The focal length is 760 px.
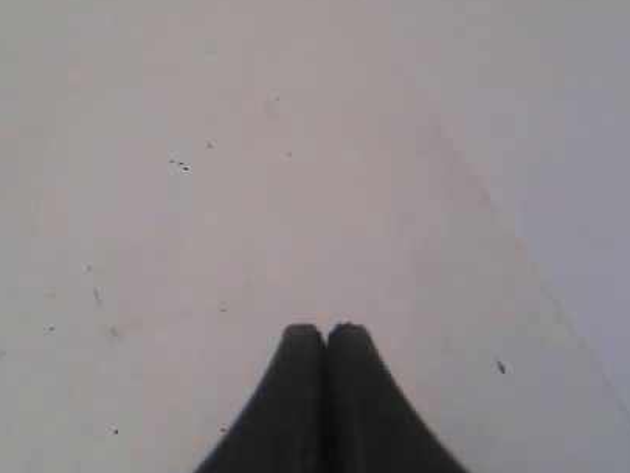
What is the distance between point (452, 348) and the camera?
0.262m

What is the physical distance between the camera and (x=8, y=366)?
0.247m

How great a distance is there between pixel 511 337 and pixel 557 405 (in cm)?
2.7

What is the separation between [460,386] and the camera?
25.3cm

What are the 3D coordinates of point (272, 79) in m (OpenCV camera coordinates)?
(-0.020, -0.072, 0.347)

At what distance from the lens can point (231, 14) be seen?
0.378m

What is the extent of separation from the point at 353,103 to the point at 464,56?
6.8 centimetres

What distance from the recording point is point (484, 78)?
35.8cm

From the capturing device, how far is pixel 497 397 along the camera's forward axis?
9.89 inches

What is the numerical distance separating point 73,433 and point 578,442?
15.4cm

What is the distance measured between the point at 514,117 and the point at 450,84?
0.034 metres

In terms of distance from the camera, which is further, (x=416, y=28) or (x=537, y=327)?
(x=416, y=28)

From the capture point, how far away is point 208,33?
36.7 centimetres

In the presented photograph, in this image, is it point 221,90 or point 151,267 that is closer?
point 151,267

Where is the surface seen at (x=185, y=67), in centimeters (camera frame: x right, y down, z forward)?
(-6.0, -7.8, 34.8)

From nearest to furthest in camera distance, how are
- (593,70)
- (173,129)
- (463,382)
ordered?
(463,382), (173,129), (593,70)

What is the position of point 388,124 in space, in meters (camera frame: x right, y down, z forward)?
(0.032, -0.049, 0.332)

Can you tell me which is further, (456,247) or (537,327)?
(456,247)

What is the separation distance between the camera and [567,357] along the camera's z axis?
0.863 feet

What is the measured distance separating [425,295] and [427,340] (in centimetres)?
1.9

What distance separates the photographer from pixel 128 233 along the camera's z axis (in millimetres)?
284

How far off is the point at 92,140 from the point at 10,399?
0.116 meters

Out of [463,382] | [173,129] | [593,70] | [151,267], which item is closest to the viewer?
[463,382]
